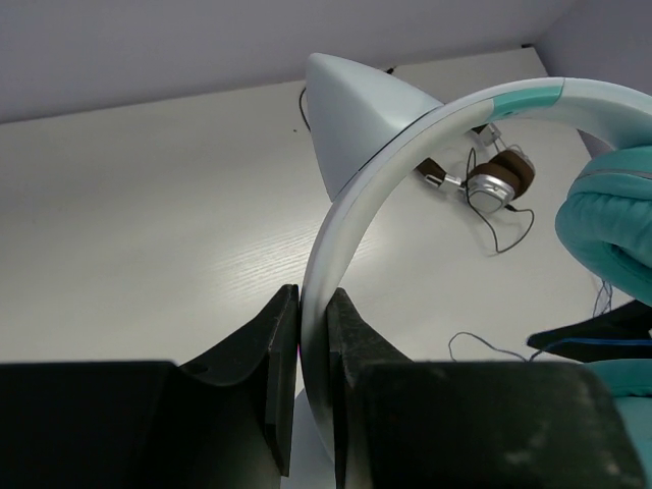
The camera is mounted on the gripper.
Looking at this photo, what's the depth of the white headband seen at [350, 204]?
(A) 12.2 cm
(B) 7.0 cm
(C) 21.2 cm
(A) 12.2 cm

Now determine: the spot at pixel [232, 208] or the teal ear cup seen at [612, 219], which is farther from the camera?
(A) the spot at pixel [232, 208]
(B) the teal ear cup seen at [612, 219]
(A) the spot at pixel [232, 208]

please estimate depth for the spot at pixel [424, 337]
(A) 55.6 cm
(B) 218.8 cm
(C) 87.7 cm
(D) 138.5 cm
(A) 55.6 cm

